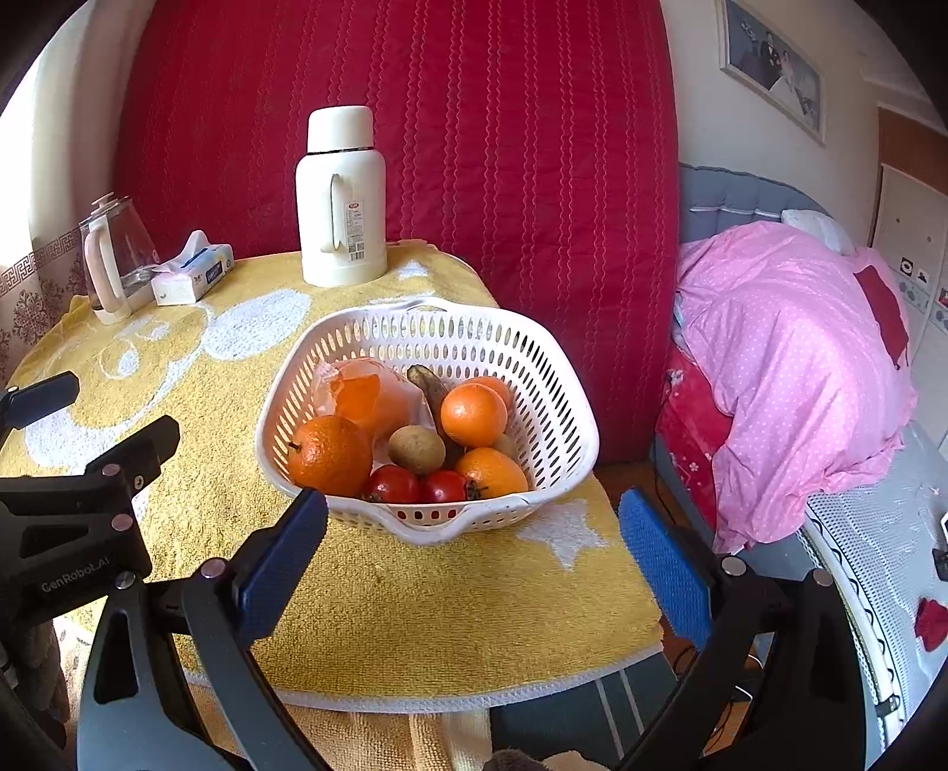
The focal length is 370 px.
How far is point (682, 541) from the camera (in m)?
0.075
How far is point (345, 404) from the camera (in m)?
0.170
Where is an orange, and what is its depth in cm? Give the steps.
Pixel: (472, 408)
Opposite edges: (441, 415), (506, 415)
Size in pixels = 506 − 441 = 65 px
Physical size ≈ 3.6 cm
Distance from the camera = focal length × physical size ÷ size in pixels = 370 × 3.6 ÷ 65 = 20.5 cm
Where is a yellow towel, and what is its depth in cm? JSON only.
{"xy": [538, 606], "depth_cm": 16.5}
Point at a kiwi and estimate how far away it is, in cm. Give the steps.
Pixel: (416, 448)
Opposite edges: (392, 435), (443, 461)
Size in pixels = √((443 − 392)² + (461 − 435)²) = 57 px
Physical size ≈ 2.9 cm
Distance from the camera = focal length × physical size ÷ size in pixels = 370 × 2.9 ÷ 57 = 18.8 cm
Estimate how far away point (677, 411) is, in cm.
102.2
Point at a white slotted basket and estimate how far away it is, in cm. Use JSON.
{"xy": [462, 341], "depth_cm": 26.9}
